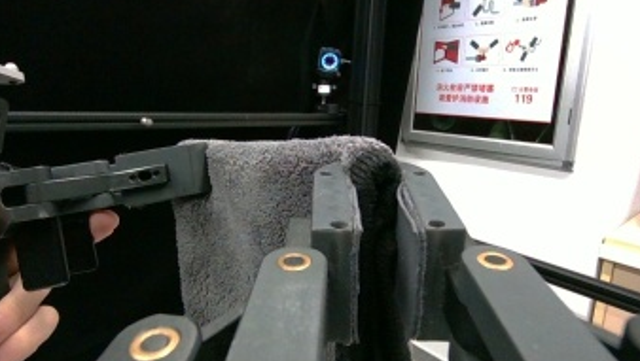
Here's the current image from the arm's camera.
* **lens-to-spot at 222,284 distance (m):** 0.185
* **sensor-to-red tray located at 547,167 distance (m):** red tray not found
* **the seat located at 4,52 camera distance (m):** not in view
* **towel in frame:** yep
